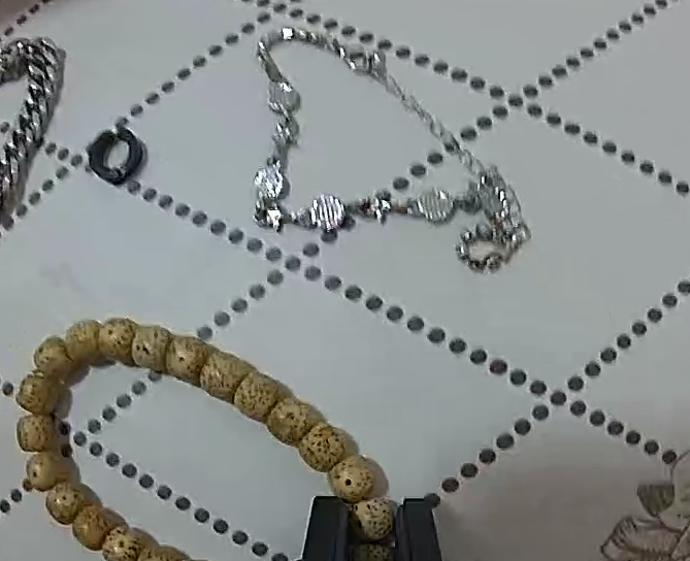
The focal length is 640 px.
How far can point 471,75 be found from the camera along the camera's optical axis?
14.2 centimetres

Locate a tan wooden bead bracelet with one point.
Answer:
(128, 345)

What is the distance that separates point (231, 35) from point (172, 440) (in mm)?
99

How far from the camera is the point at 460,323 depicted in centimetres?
13.1

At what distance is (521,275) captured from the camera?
13.2cm

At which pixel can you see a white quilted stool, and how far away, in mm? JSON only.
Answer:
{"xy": [581, 89], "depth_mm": 139}

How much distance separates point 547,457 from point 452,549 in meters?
0.028

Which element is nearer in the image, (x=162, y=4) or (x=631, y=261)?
(x=631, y=261)

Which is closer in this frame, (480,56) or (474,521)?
(474,521)

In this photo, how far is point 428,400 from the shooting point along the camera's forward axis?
128 millimetres

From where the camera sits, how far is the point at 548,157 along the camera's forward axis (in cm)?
13.7

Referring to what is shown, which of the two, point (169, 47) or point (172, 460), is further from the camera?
point (169, 47)

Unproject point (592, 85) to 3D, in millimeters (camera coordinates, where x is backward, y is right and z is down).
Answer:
(-139, 58, -48)

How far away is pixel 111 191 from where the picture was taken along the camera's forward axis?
0.477 ft

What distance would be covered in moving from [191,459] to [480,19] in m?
0.123

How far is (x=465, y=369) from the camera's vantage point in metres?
0.129

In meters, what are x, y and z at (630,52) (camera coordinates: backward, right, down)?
(-0.140, 0.070, -0.059)

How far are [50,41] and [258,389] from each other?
116mm

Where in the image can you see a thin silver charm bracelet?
[374, 169]

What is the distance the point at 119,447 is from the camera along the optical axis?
0.436ft
